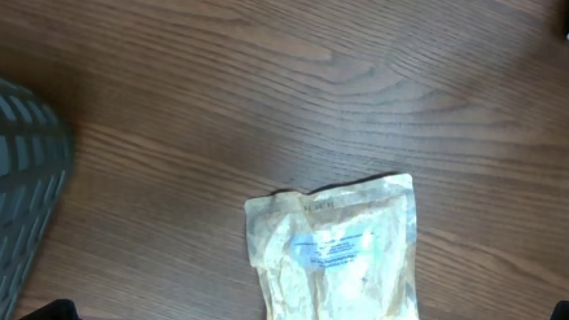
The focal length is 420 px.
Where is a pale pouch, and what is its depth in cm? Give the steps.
Pixel: (332, 237)
Edge pixels: (267, 309), (415, 292)
Span in pixels = √((415 - 267)² + (309 - 292)²) = 149 px
Physical span ≈ 13.6 cm
Depth = focal length · physical span / span in pixels = 420 · 13.6 / 149 = 38.3 cm
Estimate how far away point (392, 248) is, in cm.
36.9
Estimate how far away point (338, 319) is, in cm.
37.0
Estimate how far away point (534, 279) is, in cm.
40.9
